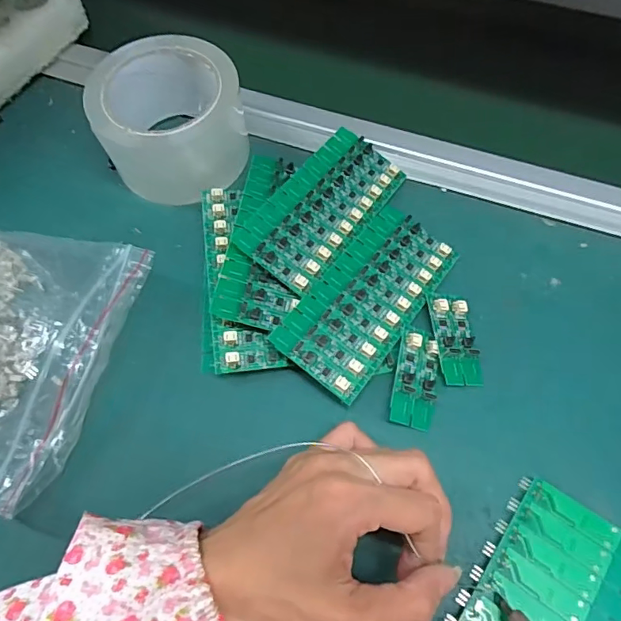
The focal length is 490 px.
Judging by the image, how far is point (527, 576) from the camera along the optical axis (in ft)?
0.824

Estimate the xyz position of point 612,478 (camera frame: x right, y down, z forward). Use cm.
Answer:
(17.1, 9.5, 27.8)

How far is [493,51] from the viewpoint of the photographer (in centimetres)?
49.6

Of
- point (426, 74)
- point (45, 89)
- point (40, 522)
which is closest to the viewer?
point (40, 522)

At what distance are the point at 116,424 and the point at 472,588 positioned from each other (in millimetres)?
221

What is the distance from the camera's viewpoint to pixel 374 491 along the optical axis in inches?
8.30

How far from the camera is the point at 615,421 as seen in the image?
294mm

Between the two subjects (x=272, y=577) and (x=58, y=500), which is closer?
(x=272, y=577)

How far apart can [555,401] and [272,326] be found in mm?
179

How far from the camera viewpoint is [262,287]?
12.30 inches

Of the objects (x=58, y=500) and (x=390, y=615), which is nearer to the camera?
(x=390, y=615)

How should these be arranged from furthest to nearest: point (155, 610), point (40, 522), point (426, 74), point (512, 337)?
point (426, 74)
point (512, 337)
point (40, 522)
point (155, 610)

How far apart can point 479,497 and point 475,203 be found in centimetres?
21.0

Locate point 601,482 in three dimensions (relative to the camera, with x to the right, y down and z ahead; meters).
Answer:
(0.165, 0.097, 0.277)

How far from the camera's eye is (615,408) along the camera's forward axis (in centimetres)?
29.8

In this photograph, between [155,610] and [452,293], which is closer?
[155,610]

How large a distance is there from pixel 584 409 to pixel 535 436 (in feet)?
0.120

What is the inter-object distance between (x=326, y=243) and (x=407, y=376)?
0.103 metres

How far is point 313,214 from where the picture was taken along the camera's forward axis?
33.6 cm

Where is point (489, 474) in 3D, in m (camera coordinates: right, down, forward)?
(0.103, 0.095, 0.283)

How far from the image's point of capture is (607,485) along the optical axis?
27.6 centimetres

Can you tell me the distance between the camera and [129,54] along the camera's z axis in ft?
1.135

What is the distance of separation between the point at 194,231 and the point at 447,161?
0.203m
